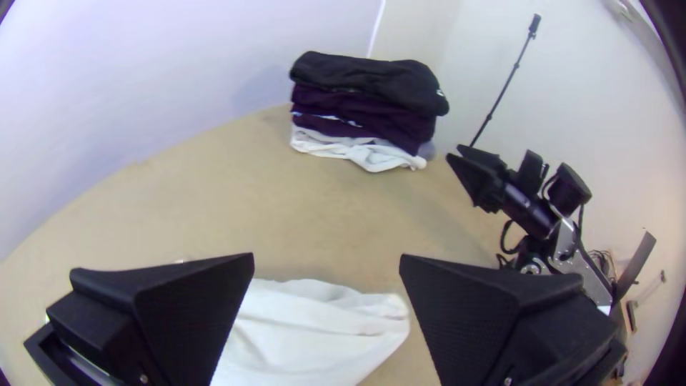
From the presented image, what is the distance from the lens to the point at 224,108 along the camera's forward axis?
0.628 metres

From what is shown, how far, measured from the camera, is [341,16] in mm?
683

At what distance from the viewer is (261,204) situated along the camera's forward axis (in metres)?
0.399

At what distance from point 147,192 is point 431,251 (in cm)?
51.9

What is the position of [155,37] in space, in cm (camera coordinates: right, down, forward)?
(-36.4, -34.2, 34.7)

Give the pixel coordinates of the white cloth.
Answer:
[307, 336]

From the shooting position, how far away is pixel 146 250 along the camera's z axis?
0.970 feet

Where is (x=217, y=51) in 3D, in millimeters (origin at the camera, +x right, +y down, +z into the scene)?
(-268, -364, 492)

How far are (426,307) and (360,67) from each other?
1.571ft

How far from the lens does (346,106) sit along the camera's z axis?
44.2cm

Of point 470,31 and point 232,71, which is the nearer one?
point 232,71

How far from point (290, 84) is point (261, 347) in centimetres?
75.7

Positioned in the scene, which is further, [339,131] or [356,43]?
[356,43]

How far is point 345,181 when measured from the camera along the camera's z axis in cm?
47.2

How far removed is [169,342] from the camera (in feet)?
0.154

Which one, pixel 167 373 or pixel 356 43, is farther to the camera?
pixel 356 43

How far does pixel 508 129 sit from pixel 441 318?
71.50 inches

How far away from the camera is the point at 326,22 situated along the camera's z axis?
2.182ft
